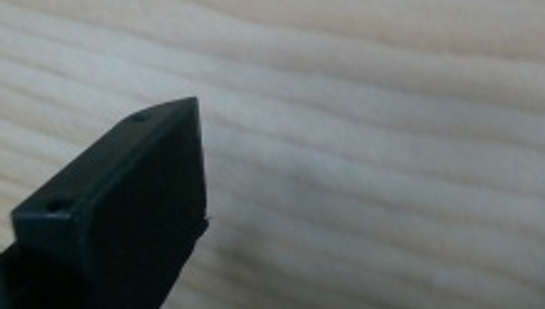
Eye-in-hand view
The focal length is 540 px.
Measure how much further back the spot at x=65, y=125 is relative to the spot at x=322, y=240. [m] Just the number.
0.022
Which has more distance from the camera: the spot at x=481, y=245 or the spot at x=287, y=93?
spot at x=287, y=93
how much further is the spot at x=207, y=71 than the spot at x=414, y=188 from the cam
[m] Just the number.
0.021
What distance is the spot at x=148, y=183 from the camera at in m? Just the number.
0.079
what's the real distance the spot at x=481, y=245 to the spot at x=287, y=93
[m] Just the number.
0.053
